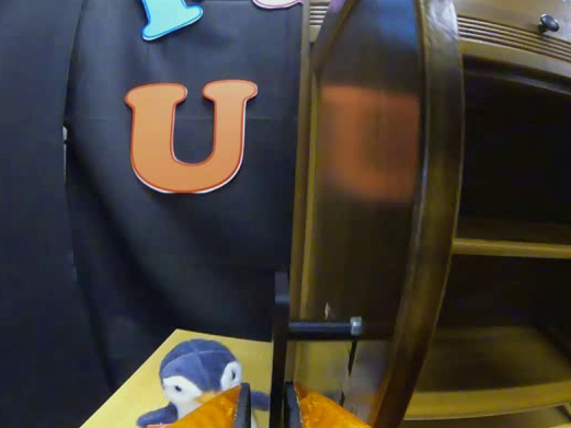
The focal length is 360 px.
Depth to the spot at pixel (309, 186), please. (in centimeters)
35.4 centimeters

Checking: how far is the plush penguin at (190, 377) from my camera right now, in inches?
13.1 inches

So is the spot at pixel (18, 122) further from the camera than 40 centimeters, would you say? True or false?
true

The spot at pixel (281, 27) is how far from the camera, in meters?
0.727 meters

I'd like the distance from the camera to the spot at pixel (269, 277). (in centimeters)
81.5 centimeters

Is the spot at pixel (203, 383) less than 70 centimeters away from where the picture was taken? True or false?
true

